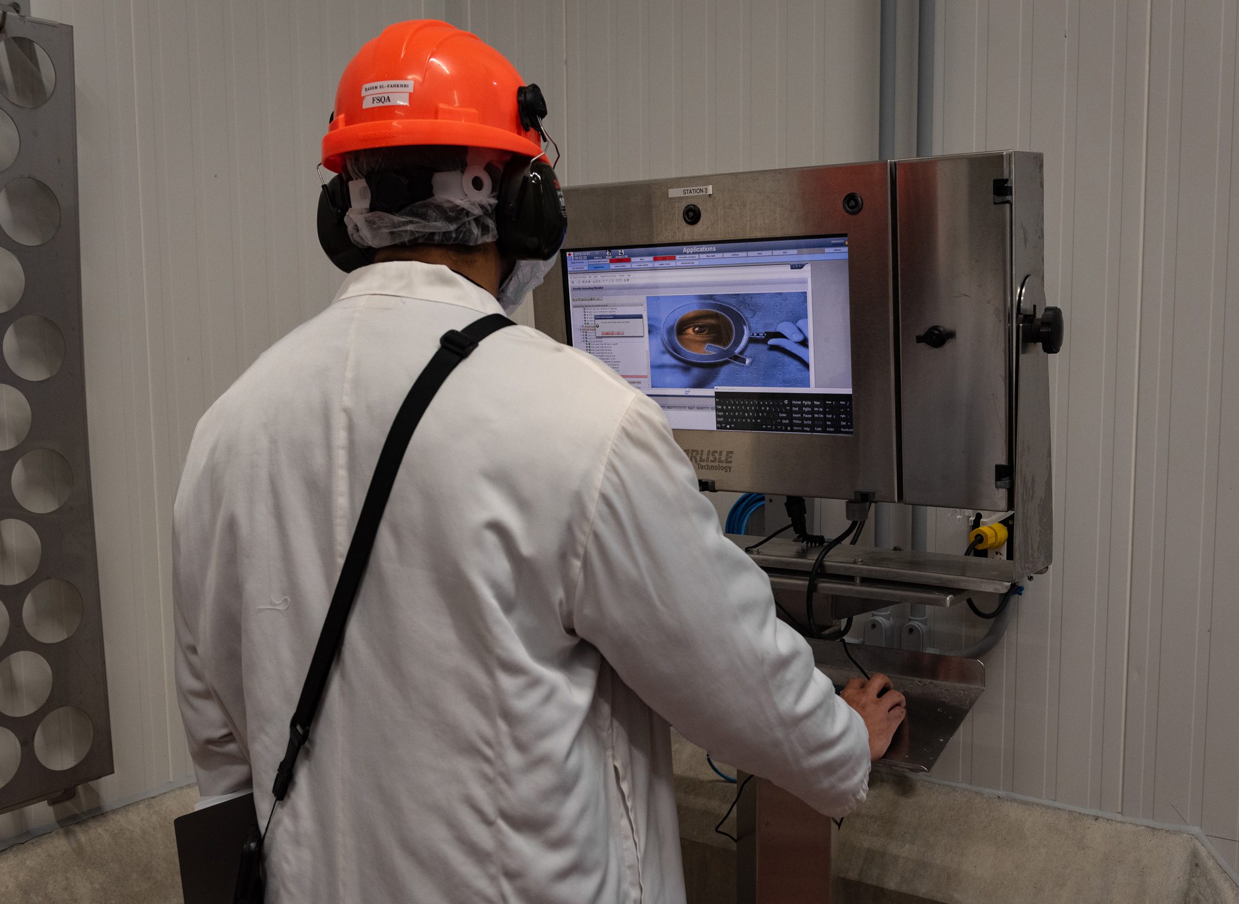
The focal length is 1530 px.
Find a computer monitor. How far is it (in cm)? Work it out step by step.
Location: (745, 320)
Edge pixels: (574, 186), (896, 436)
Apparent size = √((896 − 574)² + (436 − 186)²) = 408 px
Actual size ≈ 65.9 cm
Distance = focal length × actual size / apparent size = 1530 × 65.9 / 408 = 247.1 cm
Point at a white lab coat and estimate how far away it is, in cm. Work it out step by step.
Location: (476, 618)
Edge pixels: (213, 405), (843, 811)
Apparent size = √((843 − 213)² + (811 − 405)²) = 749 px
Actual size ≈ 76.6 cm
Distance = focal length × actual size / apparent size = 1530 × 76.6 / 749 = 156.5 cm
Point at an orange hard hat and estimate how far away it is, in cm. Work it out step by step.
Location: (429, 96)
Edge pixels: (337, 96), (523, 86)
Apparent size = √((523 − 337)² + (96 − 86)²) = 186 px
Actual size ≈ 20.3 cm
Distance = focal length × actual size / apparent size = 1530 × 20.3 / 186 = 167.0 cm
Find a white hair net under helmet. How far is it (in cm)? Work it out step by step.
Location: (441, 208)
Edge pixels: (344, 161), (553, 263)
Apparent size = √((553 − 344)² + (263 − 161)²) = 233 px
Actual size ≈ 25.1 cm
Distance = focal length × actual size / apparent size = 1530 × 25.1 / 233 = 164.8 cm
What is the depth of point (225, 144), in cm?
298.3
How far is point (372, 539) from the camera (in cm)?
152.5
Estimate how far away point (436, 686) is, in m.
1.530
